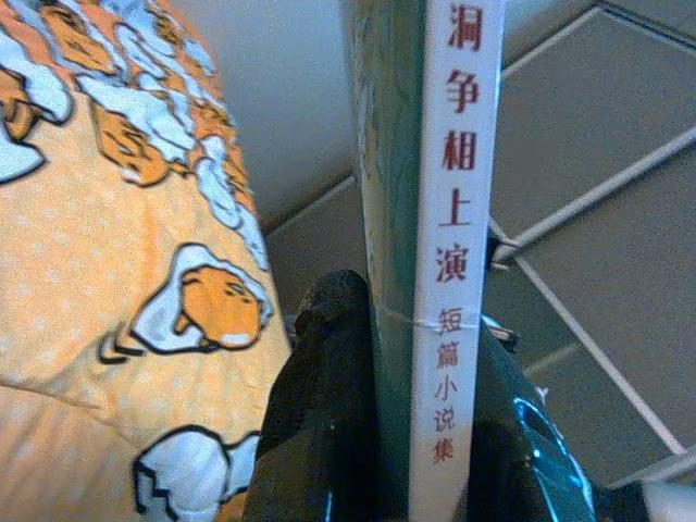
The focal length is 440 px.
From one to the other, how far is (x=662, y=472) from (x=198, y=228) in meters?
1.174

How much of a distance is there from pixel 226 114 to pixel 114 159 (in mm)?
538

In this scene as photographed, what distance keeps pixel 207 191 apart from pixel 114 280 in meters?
0.300

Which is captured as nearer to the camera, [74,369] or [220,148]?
[74,369]

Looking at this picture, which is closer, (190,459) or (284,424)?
(284,424)

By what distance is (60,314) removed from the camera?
0.324 meters

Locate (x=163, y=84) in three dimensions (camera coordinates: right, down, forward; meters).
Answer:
(-0.329, -0.318, 0.763)

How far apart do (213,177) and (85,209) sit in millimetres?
327

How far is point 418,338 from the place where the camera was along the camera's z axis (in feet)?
0.183

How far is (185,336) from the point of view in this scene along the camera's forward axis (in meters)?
0.433

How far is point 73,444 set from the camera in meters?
0.306

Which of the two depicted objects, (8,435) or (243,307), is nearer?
(8,435)

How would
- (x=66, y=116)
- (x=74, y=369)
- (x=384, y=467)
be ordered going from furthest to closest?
(x=66, y=116) > (x=74, y=369) > (x=384, y=467)

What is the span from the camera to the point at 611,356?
1153mm

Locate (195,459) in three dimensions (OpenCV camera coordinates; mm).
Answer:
(-138, 171, 388)

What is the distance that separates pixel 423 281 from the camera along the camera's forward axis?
0.056 metres

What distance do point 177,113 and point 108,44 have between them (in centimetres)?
13.4

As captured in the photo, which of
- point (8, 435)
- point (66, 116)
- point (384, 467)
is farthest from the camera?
point (66, 116)

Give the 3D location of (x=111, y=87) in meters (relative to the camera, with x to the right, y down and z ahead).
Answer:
(-0.316, -0.235, 0.572)

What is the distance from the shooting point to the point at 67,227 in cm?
37.2

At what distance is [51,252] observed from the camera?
34.4cm

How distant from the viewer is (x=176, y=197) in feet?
1.837

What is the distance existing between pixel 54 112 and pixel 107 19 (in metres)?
0.389
